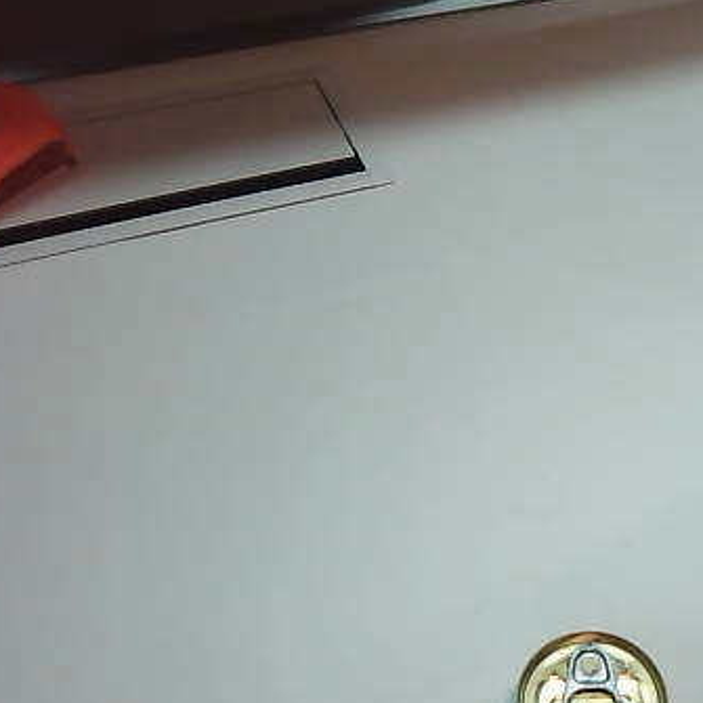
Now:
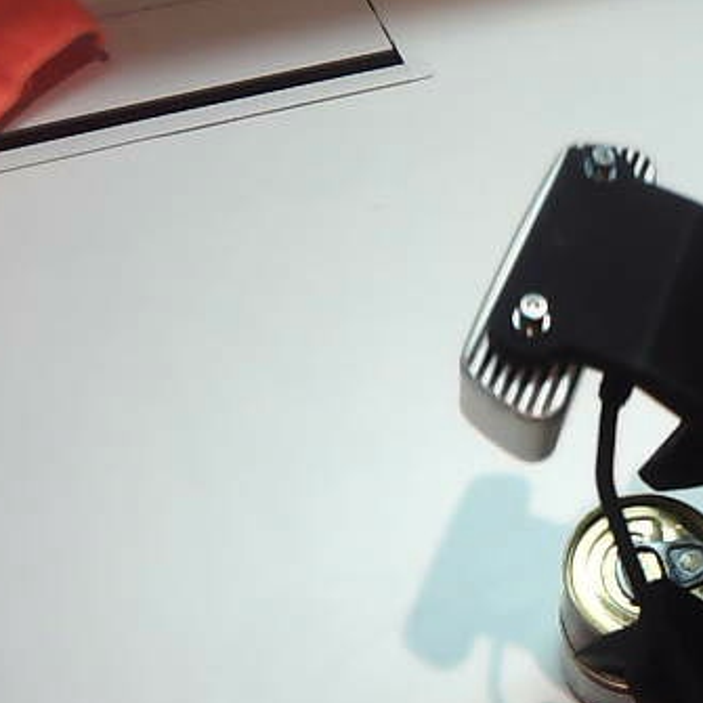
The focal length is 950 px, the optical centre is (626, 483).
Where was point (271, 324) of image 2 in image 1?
[234, 421]
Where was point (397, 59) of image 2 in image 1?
[360, 166]
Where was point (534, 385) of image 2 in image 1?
moved
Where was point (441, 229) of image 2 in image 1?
[403, 328]
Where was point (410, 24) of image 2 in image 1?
[374, 132]
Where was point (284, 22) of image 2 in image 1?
[250, 129]
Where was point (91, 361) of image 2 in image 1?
[53, 461]
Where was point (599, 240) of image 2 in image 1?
moved
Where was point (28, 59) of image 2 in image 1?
out of view
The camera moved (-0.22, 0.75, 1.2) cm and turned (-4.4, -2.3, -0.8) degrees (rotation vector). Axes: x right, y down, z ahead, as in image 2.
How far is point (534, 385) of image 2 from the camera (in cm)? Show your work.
Same point in image 1: it moved, so can't triangulate
Depth ≈ 18.5 cm
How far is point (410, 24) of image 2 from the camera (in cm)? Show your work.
Same point in image 1: (374, 132)
Lens distortion: small
Corrected for the turn = (374, 132) rotated by (4.4, 2.3, 0.8) degrees = (413, 47)
Parallax in y = 47 - 24 = 23 px
Pixels from centre = 47 - 483 = -436 px
Depth = (focal length * move down - pixels from centre * move ahead) / parallax = (950 * 0.75 - (-436) * 1.2) / 23 = (712.5 - (-523.2)) / 23 = 1235.7 / 23 = 53.7 cm
